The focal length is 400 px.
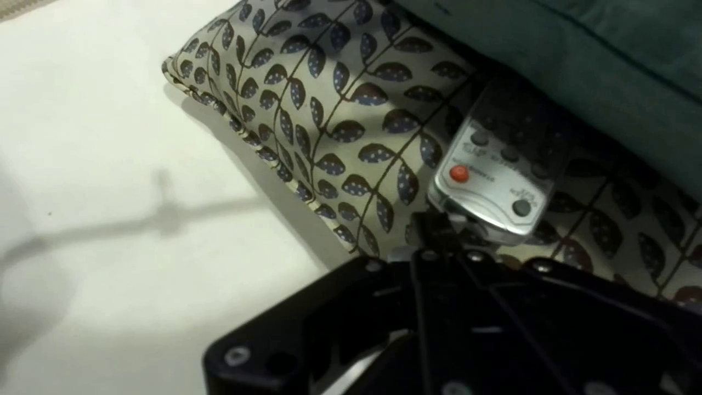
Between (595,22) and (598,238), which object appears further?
(598,238)

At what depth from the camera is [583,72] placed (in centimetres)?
13.3

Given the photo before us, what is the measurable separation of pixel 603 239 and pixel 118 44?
1.438 feet

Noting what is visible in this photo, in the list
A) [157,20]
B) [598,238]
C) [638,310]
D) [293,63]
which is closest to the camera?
[638,310]

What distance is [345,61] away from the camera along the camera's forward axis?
23.5 centimetres

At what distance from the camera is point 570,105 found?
156mm

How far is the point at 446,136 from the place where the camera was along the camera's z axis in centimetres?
20.7

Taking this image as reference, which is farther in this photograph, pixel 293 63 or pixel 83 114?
pixel 83 114

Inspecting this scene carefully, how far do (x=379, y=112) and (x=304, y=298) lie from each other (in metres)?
0.141

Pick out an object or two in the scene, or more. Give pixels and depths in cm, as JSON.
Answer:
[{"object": "blue cushion", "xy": [604, 60], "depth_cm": 12.2}, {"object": "silver-grey remote", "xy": [493, 170], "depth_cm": 17.7}, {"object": "patterned cushion", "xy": [329, 131], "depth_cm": 23.3}]

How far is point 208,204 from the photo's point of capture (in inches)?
12.83

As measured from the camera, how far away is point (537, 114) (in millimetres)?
190

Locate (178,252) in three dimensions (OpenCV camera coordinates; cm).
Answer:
(-13.5, 4.0, 30.8)

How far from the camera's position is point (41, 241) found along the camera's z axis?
12.11 inches

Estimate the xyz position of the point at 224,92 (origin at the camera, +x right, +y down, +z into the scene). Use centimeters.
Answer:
(-9.6, -7.8, 29.5)

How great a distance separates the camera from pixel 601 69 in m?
0.125

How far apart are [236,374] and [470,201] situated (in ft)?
0.399

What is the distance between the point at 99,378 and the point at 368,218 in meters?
0.214
